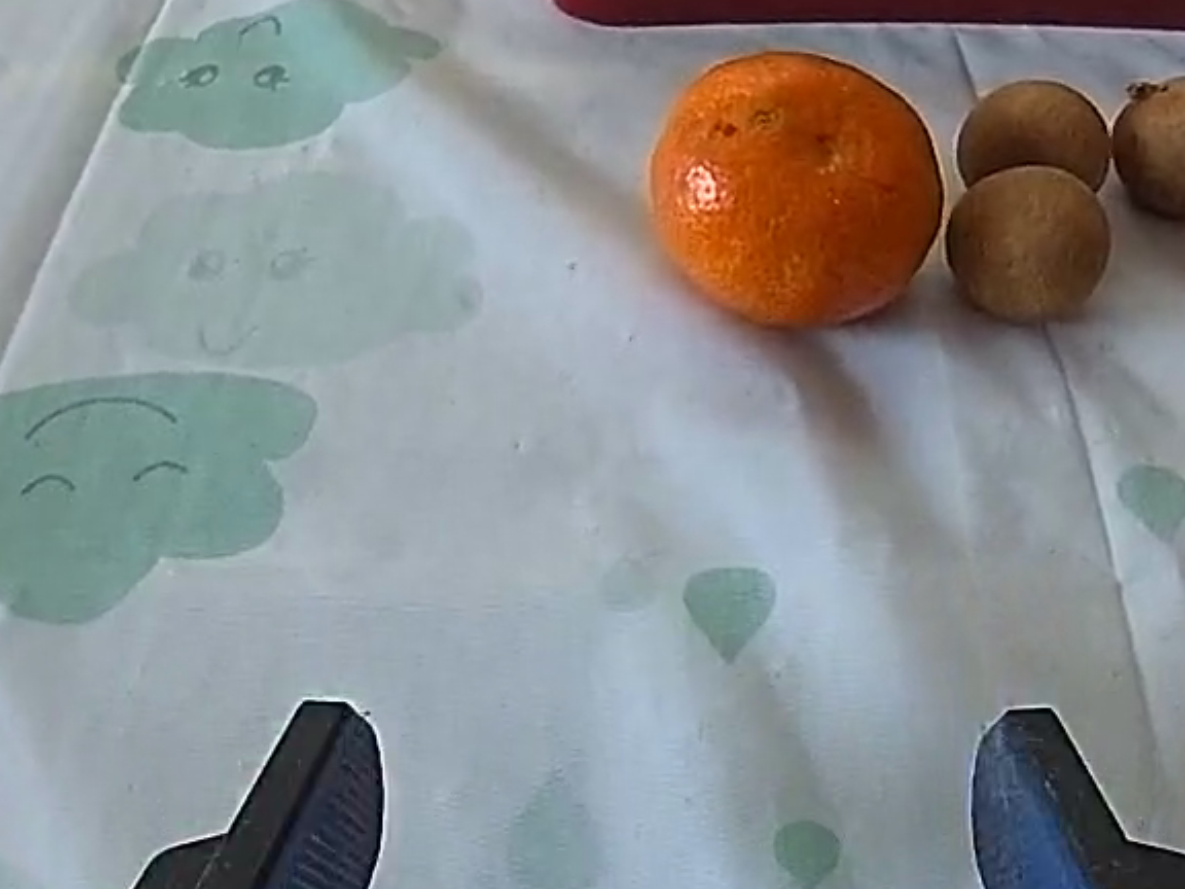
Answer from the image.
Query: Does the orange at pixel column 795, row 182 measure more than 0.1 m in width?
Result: nope
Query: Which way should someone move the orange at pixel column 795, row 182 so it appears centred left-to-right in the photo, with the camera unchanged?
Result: left
